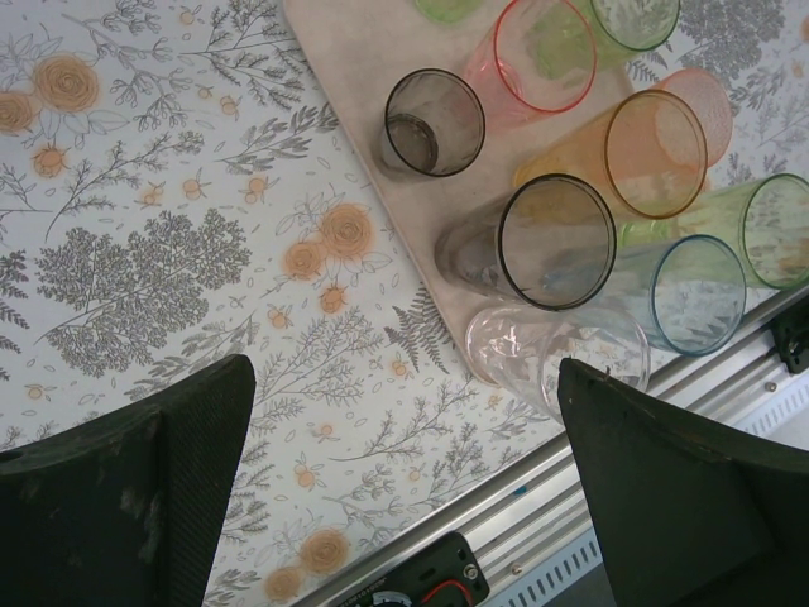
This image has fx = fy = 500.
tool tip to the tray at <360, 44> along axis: 33cm
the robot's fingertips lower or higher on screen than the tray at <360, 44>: lower
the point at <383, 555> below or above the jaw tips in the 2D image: below
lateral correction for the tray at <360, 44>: 4cm left
